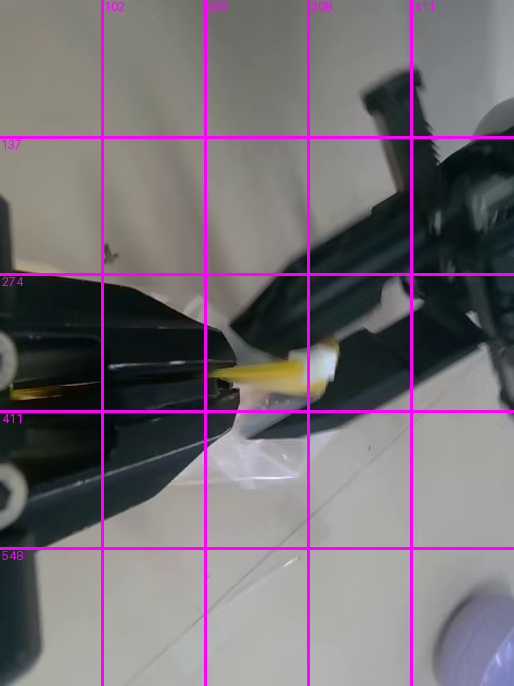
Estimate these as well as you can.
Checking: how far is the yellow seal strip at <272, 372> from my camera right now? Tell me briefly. Close to 10.5 cm.
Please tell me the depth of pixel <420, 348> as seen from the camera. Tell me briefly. 14.3 cm or so.
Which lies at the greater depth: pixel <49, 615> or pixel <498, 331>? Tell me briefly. pixel <49, 615>
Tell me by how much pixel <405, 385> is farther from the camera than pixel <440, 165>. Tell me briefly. 2.5 cm, approximately.
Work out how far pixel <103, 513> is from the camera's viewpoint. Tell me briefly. It's about 6.0 cm away.
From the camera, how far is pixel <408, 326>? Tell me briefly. Its depth is about 15.0 cm.
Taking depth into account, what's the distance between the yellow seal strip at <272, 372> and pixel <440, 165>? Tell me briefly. Around 7.4 cm.
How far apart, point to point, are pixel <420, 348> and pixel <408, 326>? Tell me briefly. The distance is about 1.1 cm.
